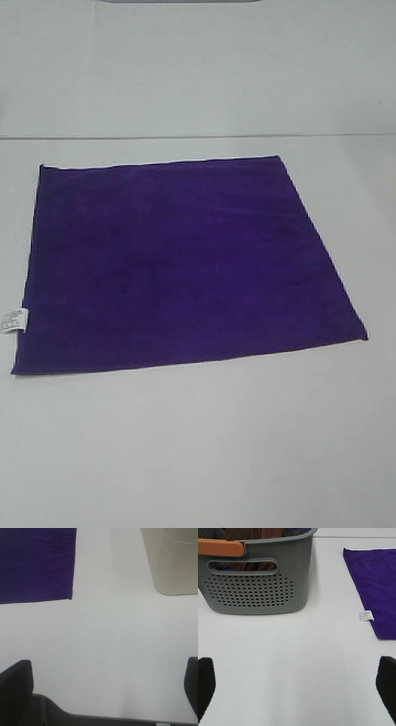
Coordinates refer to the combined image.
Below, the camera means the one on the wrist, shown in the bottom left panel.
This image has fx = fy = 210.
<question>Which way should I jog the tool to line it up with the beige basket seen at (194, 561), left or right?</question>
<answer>Pretty sure it's right.</answer>
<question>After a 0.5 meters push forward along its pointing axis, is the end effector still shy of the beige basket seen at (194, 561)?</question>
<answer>No.</answer>
